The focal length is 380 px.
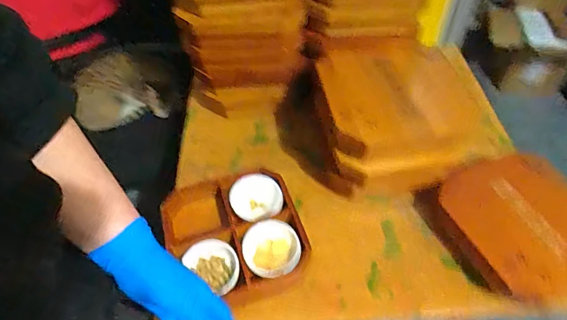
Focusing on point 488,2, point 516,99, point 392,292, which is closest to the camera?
point 392,292

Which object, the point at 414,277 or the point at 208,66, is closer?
the point at 414,277

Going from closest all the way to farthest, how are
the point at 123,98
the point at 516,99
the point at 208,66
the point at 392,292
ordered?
the point at 392,292 → the point at 208,66 → the point at 123,98 → the point at 516,99

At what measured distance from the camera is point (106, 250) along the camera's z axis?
36.8 centimetres

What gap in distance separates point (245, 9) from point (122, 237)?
1.428ft

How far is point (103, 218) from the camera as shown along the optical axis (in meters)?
0.357

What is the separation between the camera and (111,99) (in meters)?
1.149

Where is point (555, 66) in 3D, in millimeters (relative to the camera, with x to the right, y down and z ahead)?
(1206, -412, 1645)

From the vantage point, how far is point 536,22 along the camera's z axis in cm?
152.0

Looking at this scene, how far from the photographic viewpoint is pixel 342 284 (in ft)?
1.901

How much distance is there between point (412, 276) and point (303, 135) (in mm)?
396

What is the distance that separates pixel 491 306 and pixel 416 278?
10.8cm

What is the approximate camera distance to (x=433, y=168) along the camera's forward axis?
65.0 cm

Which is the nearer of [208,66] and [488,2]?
[208,66]

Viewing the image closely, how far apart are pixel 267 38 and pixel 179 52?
2.166ft

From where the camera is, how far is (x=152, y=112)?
1.165 metres

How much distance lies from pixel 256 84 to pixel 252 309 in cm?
40.7

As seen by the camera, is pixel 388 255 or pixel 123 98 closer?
pixel 388 255

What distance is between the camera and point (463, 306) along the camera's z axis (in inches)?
21.70

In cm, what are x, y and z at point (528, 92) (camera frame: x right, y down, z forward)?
(118.2, -32.4, 179.2)

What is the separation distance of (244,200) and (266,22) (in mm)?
308

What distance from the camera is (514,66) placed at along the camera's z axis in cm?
177.8

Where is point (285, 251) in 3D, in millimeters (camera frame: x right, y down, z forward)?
(3, 148, 614)
